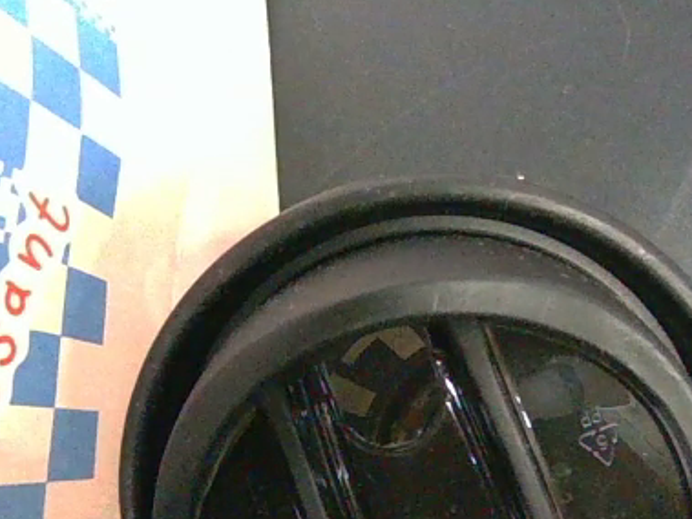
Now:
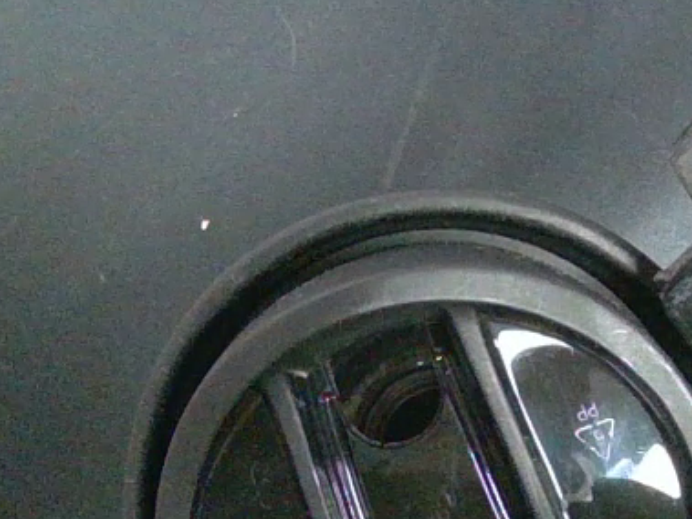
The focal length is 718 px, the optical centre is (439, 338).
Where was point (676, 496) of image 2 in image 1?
moved
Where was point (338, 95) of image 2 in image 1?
[660, 89]
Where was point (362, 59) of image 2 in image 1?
[687, 61]
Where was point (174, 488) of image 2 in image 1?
moved
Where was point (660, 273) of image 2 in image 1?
moved
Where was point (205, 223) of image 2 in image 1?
[520, 177]
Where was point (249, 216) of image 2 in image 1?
[559, 177]
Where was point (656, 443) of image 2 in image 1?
moved
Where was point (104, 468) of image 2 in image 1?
hidden
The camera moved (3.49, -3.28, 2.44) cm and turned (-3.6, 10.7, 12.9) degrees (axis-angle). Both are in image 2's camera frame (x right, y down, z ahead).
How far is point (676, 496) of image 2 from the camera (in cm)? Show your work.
In image 1: it moved, so can't triangulate
Estimated depth: about 8.6 cm
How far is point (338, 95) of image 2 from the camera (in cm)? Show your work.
In image 1: (660, 89)
Lens distortion: small
Without the rotation = (660, 89) rotated by (3.6, -10.7, -12.9) degrees = (460, 18)
Shift in x = 460 - 338 = 122 px
Pixels from centre = 460 - 439 = 21 px
Depth = (focal length * move right - pixels from centre * move ahead) / shift = (718 * 3.49 - 21 * 2.44) / 122 = (2505.82 - 51.24) / 122 = 2454.58 / 122 = 20.1 cm
